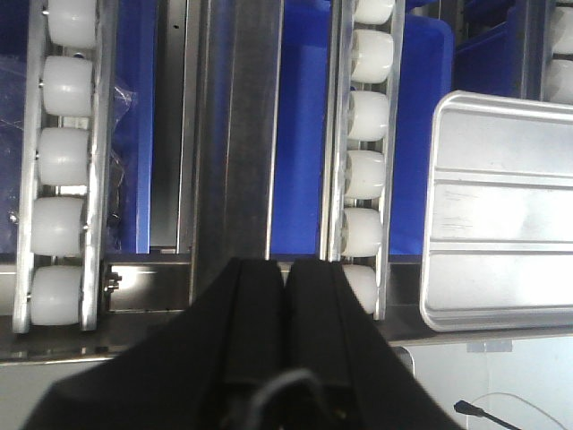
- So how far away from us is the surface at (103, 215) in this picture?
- Maybe 9.3 in.
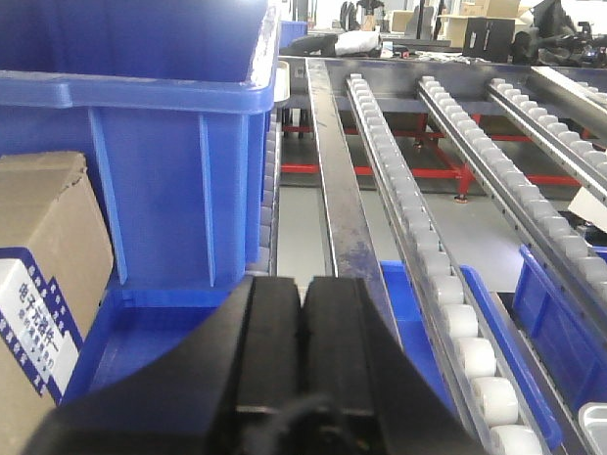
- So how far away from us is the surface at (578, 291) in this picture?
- Maybe 18.8 in.
